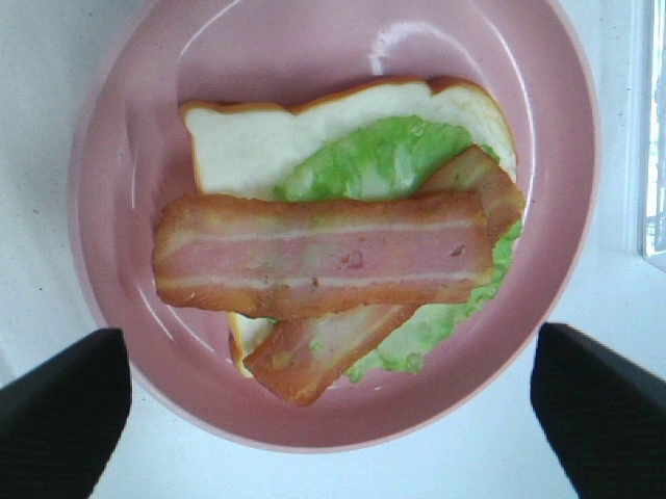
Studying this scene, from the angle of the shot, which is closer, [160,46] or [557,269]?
[160,46]

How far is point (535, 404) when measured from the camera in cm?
12.1

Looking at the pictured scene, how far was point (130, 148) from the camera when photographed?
0.592ft

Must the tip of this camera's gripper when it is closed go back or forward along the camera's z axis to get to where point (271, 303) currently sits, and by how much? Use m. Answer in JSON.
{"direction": "forward", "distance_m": 0.071}

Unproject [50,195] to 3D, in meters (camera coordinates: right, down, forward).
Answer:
(-0.101, -0.011, 0.186)

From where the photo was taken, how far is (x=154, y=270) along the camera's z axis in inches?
7.24

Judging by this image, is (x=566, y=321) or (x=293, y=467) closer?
(x=293, y=467)

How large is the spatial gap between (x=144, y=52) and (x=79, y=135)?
0.033 metres

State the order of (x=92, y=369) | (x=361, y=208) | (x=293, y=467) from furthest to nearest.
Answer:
(x=293, y=467) > (x=361, y=208) > (x=92, y=369)

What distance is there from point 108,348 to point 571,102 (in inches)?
7.73

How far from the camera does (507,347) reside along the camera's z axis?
0.241 m

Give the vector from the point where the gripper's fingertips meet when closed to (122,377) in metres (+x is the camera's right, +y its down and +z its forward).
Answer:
(-0.047, 0.002, -0.005)

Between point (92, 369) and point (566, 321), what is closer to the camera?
point (92, 369)

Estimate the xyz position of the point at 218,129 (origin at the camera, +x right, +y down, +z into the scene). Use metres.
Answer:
(-0.039, -0.033, 0.175)

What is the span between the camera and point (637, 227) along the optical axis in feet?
0.943

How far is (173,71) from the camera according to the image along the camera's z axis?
0.586ft

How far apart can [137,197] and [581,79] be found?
7.01 inches

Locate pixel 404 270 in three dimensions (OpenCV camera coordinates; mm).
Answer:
(29, 18, 204)

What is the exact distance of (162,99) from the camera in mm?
181

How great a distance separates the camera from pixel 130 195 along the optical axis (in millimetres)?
186

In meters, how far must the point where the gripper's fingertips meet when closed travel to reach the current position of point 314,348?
0.086

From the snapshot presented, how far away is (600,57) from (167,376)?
23.9 centimetres

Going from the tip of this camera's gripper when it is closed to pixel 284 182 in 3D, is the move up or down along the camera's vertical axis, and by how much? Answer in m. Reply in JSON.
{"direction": "up", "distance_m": 0.048}

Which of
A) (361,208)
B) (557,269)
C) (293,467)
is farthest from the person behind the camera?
(293,467)

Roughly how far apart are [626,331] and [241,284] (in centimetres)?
24.7

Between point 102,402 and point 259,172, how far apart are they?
97mm

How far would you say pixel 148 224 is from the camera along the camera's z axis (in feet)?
0.631
